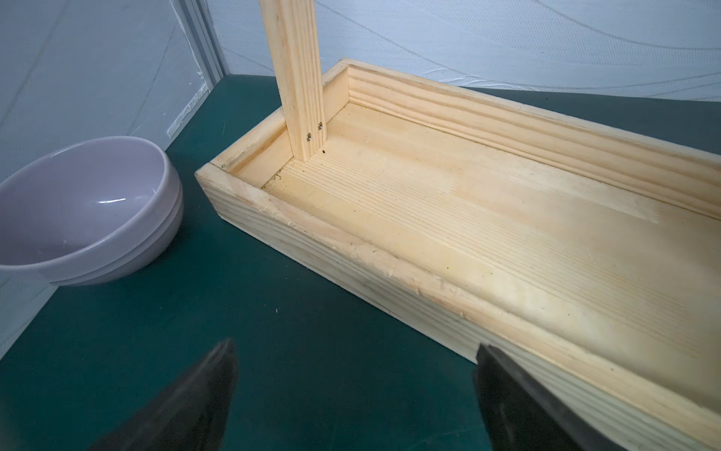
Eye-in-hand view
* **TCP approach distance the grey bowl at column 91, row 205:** 13.7 cm
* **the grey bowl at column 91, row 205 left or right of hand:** Left
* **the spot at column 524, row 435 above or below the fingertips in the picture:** Below
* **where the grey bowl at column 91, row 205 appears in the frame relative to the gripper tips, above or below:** Above
